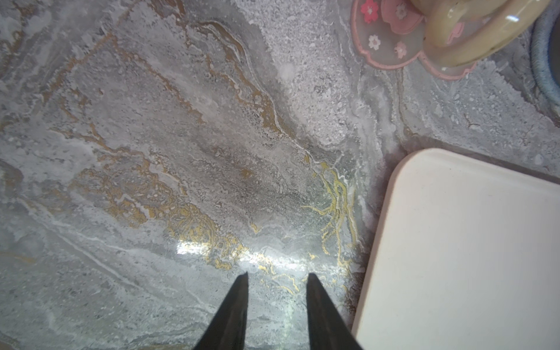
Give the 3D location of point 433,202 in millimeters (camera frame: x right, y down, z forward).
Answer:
(135, 22, 175)

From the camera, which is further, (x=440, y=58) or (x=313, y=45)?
(x=313, y=45)

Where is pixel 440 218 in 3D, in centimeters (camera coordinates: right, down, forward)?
(14.3, 3.7, 17.8)

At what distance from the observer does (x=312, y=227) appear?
15.9 centimetres

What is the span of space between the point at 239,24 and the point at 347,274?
0.199m

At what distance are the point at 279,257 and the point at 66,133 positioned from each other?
0.163 meters

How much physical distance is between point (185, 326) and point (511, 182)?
303 millimetres

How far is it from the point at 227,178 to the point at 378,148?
0.123 meters

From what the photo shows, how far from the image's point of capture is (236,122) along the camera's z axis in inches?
5.53

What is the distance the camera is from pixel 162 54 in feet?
0.418

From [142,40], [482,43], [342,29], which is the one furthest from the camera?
[342,29]

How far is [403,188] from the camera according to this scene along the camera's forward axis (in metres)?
0.167

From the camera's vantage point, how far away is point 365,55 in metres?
0.151

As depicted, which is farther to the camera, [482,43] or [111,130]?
[111,130]

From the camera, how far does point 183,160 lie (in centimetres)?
13.7

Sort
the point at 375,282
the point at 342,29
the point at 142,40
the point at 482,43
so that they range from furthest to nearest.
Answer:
the point at 375,282 → the point at 342,29 → the point at 142,40 → the point at 482,43

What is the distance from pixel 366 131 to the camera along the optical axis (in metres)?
0.159

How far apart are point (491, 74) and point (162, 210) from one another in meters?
0.292

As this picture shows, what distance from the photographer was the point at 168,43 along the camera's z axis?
12.7 cm

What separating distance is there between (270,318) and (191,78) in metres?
0.179

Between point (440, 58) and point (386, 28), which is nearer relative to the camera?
point (440, 58)

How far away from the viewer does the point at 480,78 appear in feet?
0.571

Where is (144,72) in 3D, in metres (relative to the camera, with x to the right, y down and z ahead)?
(-0.089, -0.063, 0.127)
